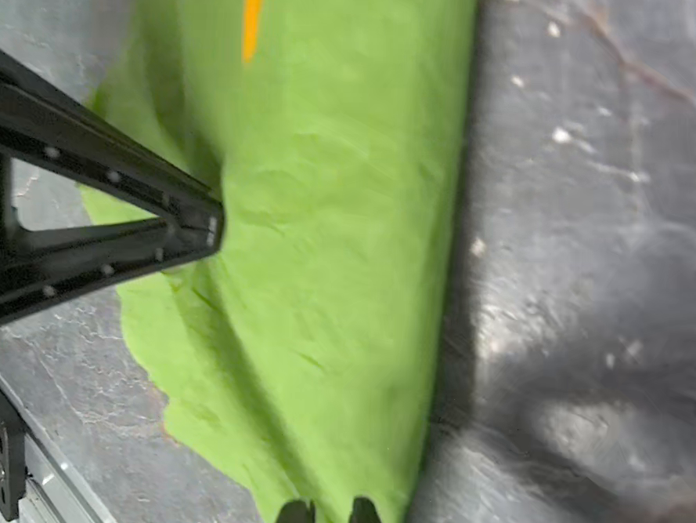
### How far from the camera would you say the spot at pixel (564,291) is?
about 100 mm

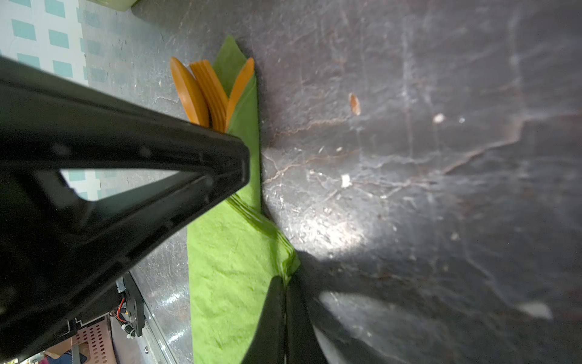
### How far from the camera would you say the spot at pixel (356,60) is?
about 67 mm

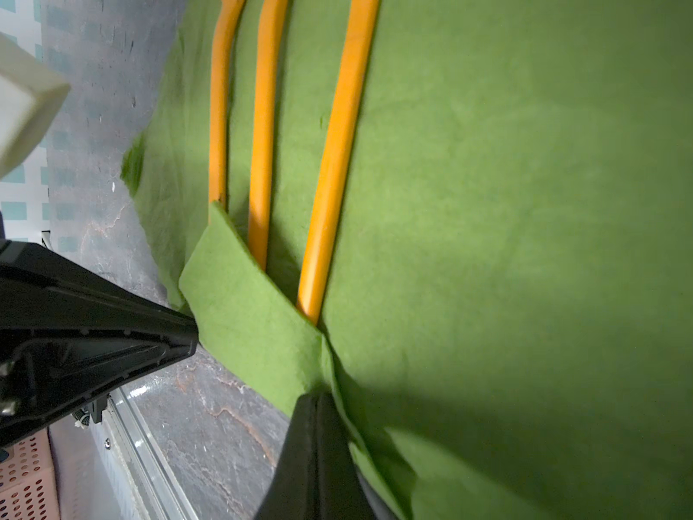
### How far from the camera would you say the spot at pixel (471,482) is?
about 73 mm

